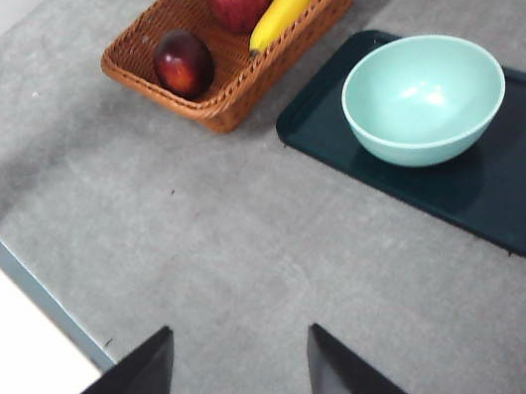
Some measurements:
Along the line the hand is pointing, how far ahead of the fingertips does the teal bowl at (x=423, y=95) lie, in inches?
12.5 in
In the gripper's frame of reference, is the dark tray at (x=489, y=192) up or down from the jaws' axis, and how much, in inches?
1.0 in down
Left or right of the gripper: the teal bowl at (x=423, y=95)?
right
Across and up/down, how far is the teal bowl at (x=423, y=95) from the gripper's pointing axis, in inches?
6.5 in to the right and 1.6 in up
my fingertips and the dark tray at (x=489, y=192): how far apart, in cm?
31.0 cm
